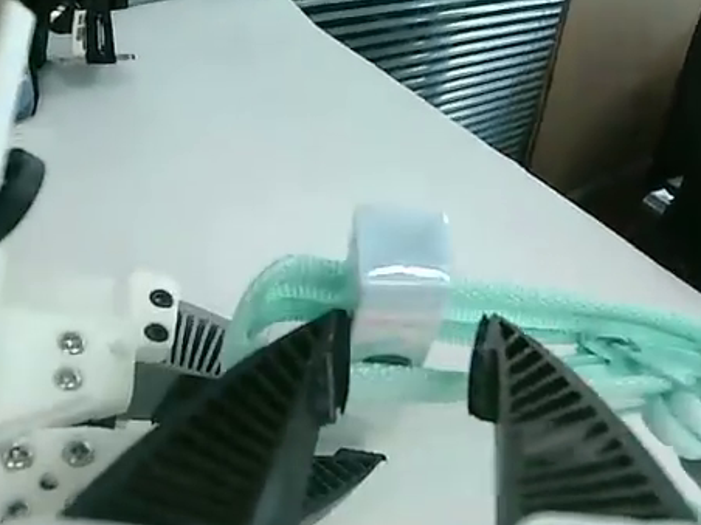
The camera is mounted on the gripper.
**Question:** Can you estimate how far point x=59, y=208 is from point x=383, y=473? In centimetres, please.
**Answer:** Close to 25.5 centimetres.

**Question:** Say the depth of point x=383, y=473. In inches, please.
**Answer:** Roughly 13.5 inches from the viewpoint.

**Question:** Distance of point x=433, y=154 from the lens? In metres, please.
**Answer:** 0.541 metres, roughly.

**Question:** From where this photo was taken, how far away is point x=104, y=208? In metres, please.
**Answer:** The camera is 0.446 metres from point x=104, y=208.

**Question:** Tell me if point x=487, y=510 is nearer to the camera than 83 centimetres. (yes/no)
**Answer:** Yes

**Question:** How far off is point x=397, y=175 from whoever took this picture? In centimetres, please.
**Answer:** It's about 51.4 centimetres away.

